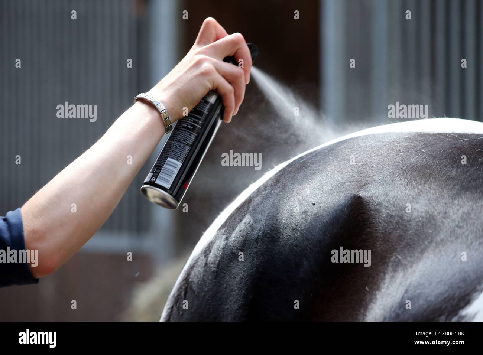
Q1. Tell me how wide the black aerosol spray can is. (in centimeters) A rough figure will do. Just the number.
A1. 5

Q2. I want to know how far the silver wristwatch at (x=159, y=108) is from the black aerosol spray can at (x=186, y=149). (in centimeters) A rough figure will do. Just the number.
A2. 7

